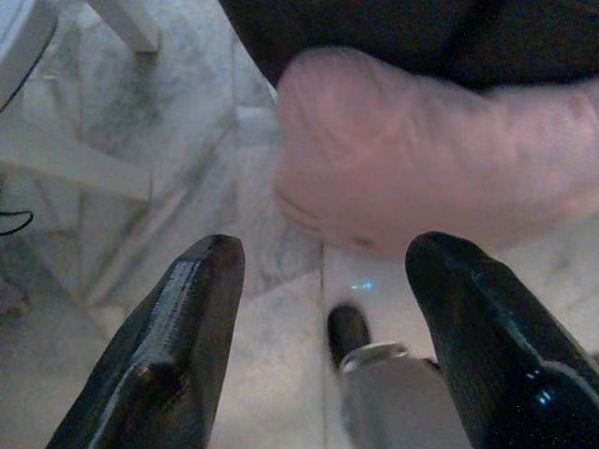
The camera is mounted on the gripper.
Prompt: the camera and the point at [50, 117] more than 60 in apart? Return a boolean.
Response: false

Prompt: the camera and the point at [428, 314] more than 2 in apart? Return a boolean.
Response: true

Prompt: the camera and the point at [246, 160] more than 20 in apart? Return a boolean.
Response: true

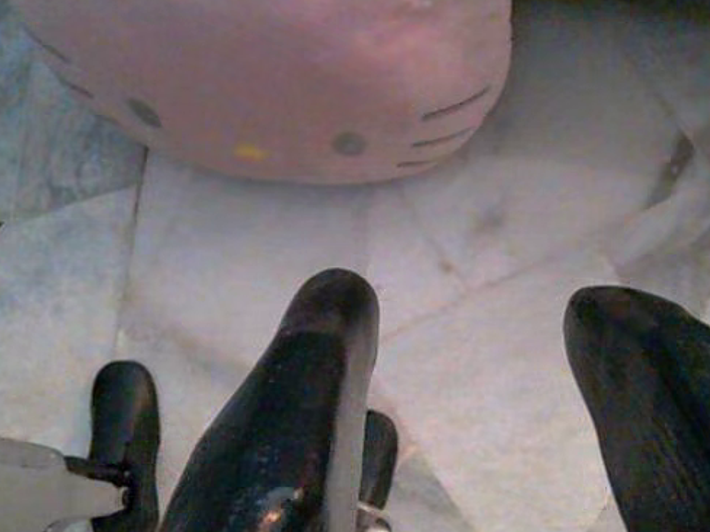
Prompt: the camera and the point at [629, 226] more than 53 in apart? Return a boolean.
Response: false

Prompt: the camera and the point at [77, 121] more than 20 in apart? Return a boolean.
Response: true

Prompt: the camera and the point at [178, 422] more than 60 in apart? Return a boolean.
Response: false

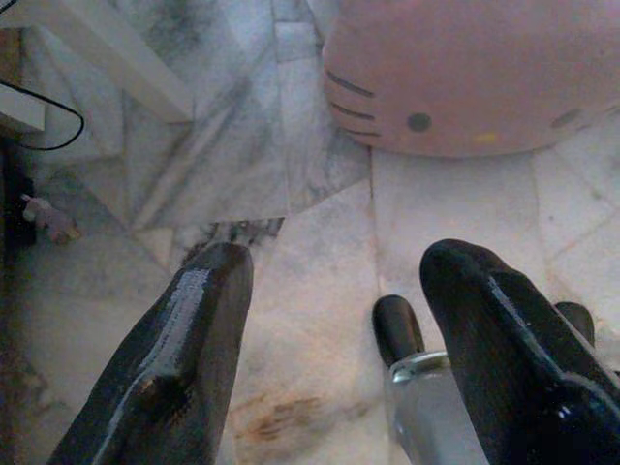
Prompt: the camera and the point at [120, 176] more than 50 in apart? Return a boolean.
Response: false

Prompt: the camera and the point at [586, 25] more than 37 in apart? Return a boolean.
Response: false

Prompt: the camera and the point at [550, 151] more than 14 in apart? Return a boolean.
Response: true

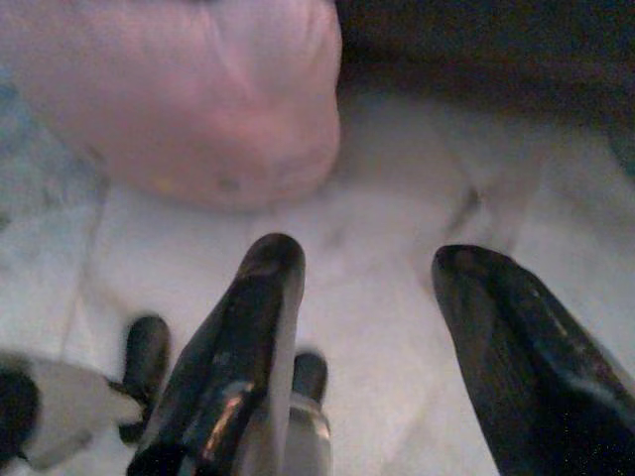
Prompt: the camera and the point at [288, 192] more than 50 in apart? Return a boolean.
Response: false

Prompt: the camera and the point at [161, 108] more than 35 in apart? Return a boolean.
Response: false

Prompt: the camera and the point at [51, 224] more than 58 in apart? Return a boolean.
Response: false

